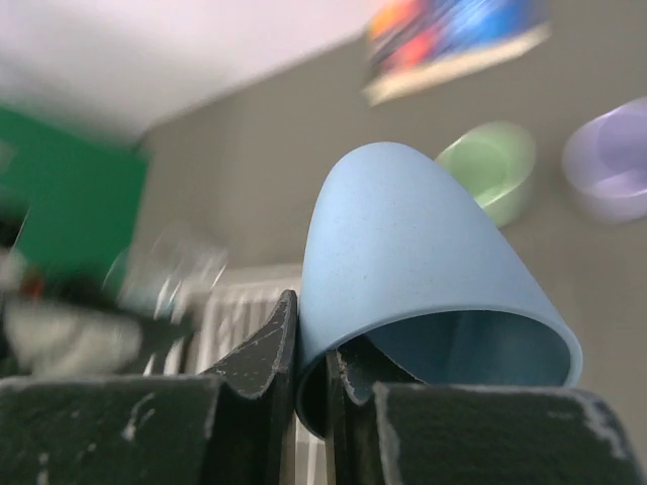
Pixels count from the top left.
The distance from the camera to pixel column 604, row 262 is 390 millimetres.
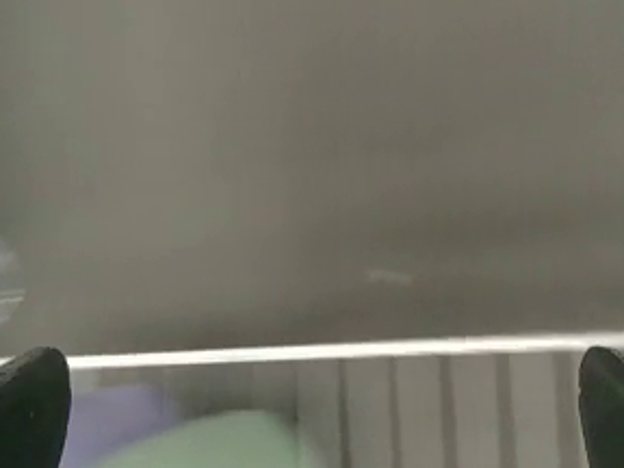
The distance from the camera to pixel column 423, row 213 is 433 millimetres.
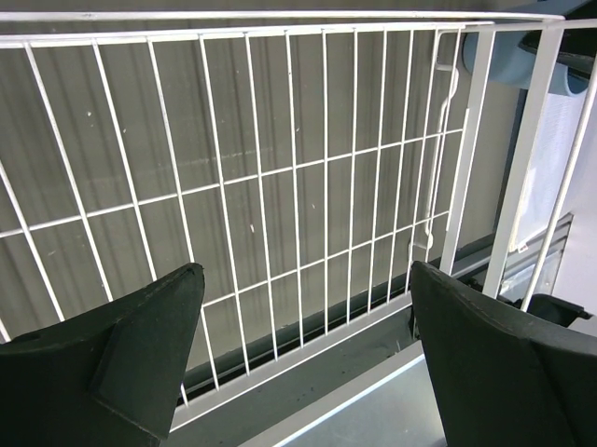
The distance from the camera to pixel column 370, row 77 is 315 millimetres.
